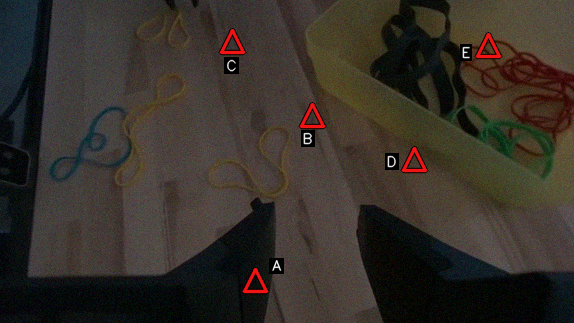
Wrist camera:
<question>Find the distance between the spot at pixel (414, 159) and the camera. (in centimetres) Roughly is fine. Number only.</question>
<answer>29</answer>
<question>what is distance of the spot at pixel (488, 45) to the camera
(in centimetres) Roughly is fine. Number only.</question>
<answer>33</answer>
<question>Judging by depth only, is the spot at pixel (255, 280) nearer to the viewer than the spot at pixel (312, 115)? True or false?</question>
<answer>true</answer>
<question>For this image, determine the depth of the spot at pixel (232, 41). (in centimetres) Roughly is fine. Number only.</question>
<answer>37</answer>
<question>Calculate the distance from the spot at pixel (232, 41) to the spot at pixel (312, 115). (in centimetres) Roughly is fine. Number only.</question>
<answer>15</answer>
